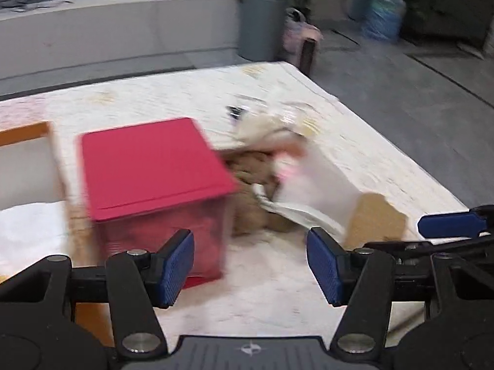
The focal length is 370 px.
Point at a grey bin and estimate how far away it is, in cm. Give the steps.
Position in the image: (264, 20)
Endpoints: (239, 18), (285, 25)
Apparent size = √((285 − 239)² + (25 − 18)²) = 47 px
True size ≈ 23.4 cm
Depth = focal length × true size / apparent size = 370 × 23.4 / 47 = 184.2 cm
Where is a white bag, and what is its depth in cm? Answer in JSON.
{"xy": [318, 185], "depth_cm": 38.4}
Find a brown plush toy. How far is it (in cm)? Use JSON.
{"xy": [249, 175], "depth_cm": 39.4}
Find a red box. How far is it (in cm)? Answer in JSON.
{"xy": [146, 160], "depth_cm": 28.6}
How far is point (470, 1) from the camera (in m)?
2.54
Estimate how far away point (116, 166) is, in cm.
27.5
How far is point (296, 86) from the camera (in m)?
0.71
